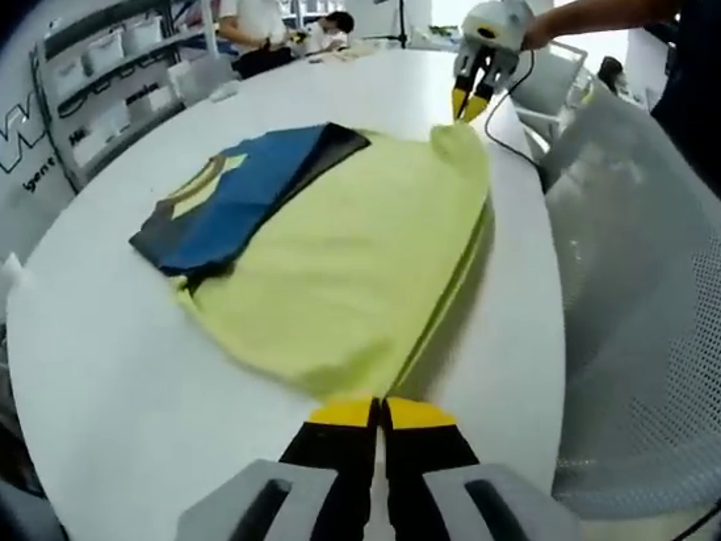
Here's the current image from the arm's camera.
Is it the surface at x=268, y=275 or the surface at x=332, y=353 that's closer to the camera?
The surface at x=332, y=353.
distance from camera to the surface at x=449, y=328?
About 0.187 m.
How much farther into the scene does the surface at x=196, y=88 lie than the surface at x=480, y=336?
About 1.313 m.
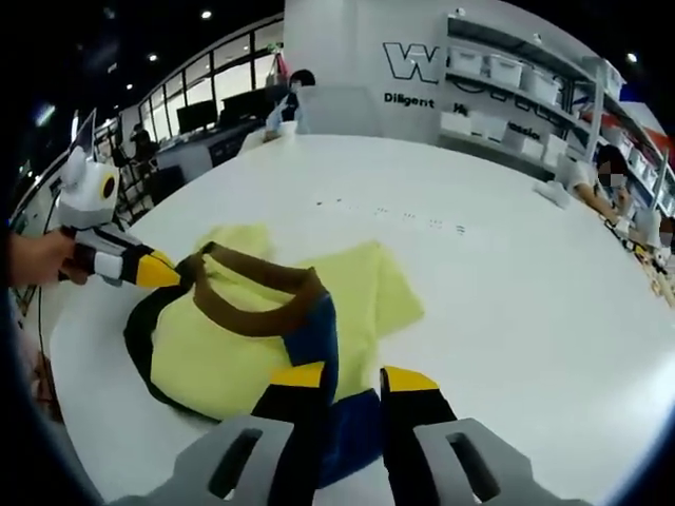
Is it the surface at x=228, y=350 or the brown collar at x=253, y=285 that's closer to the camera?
The surface at x=228, y=350.
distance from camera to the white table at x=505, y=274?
About 0.238 m.
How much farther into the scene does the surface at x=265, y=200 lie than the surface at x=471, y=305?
About 0.168 m.
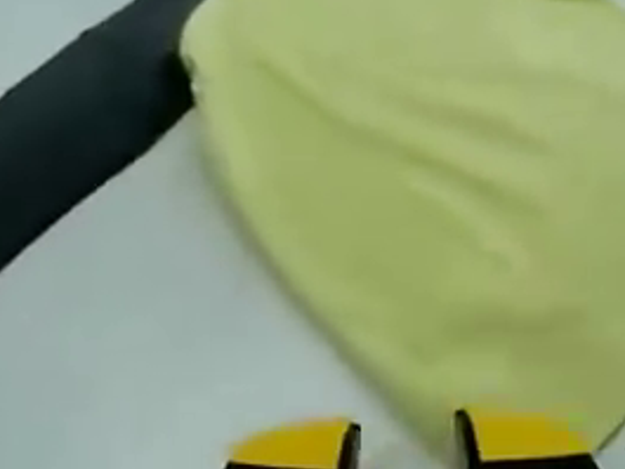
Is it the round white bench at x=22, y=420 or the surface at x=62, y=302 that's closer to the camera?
The round white bench at x=22, y=420.
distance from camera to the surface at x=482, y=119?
About 0.239 m.
